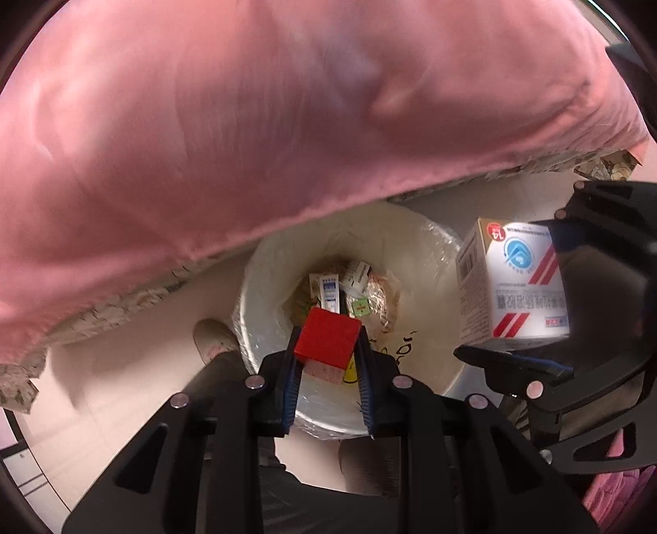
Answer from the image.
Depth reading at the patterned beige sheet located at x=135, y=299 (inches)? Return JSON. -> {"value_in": 7.7}
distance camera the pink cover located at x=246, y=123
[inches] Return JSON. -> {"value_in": 2.5}
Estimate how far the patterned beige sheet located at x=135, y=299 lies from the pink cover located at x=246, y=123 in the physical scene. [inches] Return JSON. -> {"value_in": 8.9}
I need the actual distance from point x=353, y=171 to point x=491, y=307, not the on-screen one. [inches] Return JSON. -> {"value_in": 3.4}
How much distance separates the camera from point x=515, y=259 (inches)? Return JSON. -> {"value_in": 3.4}
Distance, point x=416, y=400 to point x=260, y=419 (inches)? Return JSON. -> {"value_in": 1.9}
